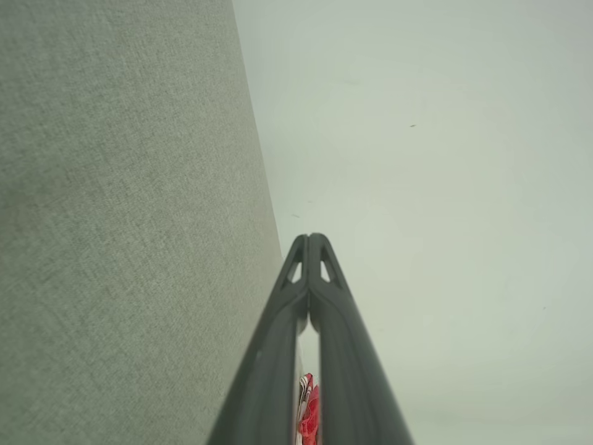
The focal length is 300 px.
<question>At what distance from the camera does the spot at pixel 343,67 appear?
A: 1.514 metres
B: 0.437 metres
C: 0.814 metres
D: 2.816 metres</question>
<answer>B</answer>
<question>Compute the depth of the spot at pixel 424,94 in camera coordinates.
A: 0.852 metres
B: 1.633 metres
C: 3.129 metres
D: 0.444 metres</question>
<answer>D</answer>
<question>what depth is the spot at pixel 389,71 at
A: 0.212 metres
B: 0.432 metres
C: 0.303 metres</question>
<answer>B</answer>
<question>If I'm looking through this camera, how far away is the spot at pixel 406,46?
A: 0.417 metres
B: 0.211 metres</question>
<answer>A</answer>
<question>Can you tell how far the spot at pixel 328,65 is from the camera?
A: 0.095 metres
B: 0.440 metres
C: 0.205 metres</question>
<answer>B</answer>
